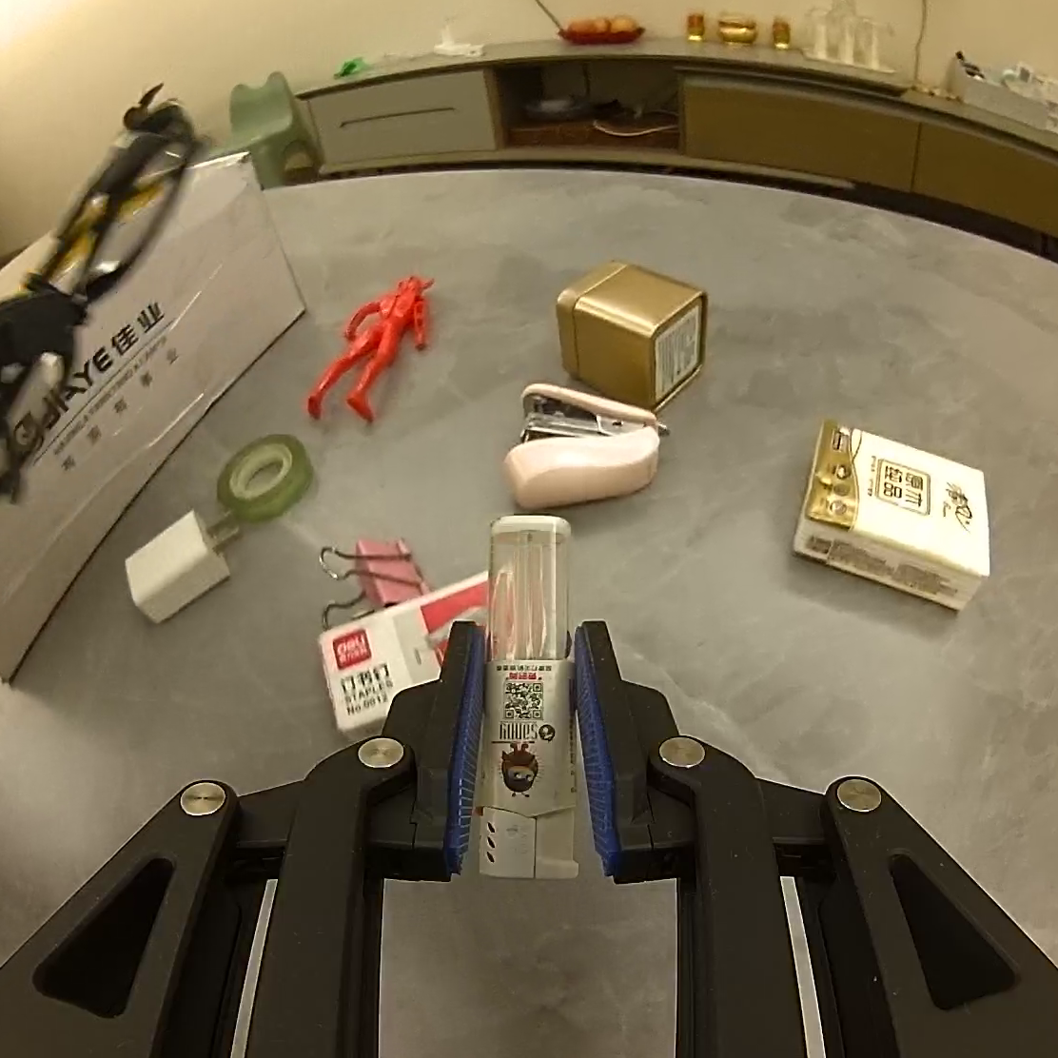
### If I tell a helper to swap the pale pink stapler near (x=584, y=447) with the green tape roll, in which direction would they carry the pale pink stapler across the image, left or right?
left

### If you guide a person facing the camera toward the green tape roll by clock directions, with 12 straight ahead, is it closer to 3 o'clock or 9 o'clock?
3 o'clock

